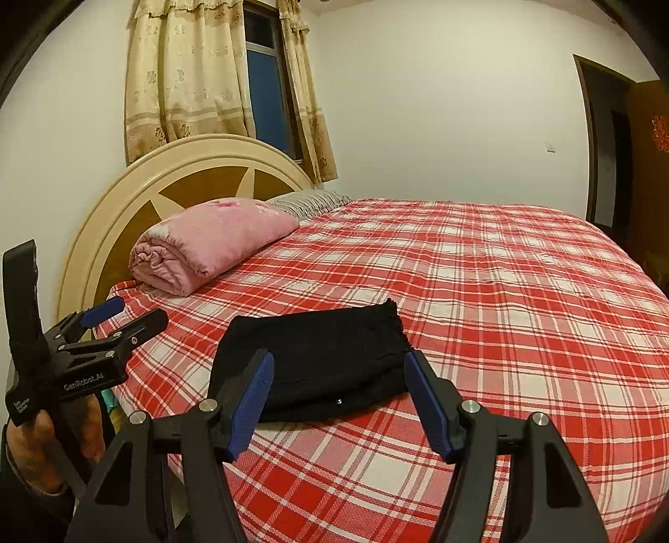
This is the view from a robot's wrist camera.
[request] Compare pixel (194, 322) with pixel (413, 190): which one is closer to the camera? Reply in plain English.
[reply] In the comparison between pixel (194, 322) and pixel (413, 190), the closer to the camera is pixel (194, 322).
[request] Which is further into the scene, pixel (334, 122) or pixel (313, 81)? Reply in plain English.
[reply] Comparing pixel (313, 81) and pixel (334, 122), the more distant object is pixel (334, 122).
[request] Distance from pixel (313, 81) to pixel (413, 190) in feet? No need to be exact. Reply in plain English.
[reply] The segment joining pixel (413, 190) and pixel (313, 81) has a length of 4 feet.
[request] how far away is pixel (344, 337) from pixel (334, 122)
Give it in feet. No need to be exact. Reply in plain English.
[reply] Going straight from pixel (334, 122) to pixel (344, 337) covers 7 feet.
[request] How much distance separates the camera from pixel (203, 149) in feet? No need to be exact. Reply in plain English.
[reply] The camera's distance to pixel (203, 149) comes out to 3 feet.
